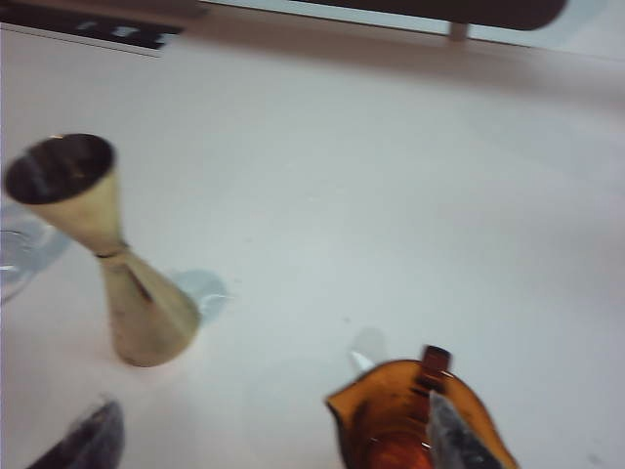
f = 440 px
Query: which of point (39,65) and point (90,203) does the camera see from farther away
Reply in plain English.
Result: Comparing point (90,203) and point (39,65), the more distant object is point (39,65).
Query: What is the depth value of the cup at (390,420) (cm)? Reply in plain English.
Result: The range from the camera to the cup at (390,420) is 18.9 cm.
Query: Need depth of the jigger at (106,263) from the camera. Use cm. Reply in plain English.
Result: The jigger at (106,263) sits 21.6 cm from the camera.
